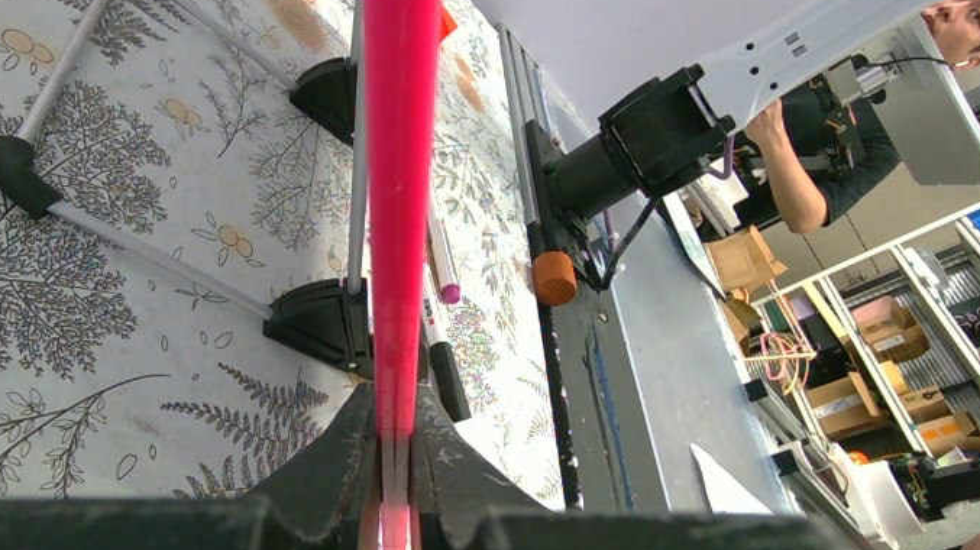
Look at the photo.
### If the robot must leave behind whichever item appears nearer the bottom of the photo, which of the pink strip located at (388, 104) or the marker located at (443, 365) does it take?
the pink strip

### If you set aside whichever of the marker located at (443, 365) and the pink strip located at (388, 104) is farther from the camera, is the marker located at (443, 365) what remains?
no

### In a depth map from this camera where larger values mean farther, would the marker located at (443, 365) have a larger value than the pink strip located at (388, 104)?
yes

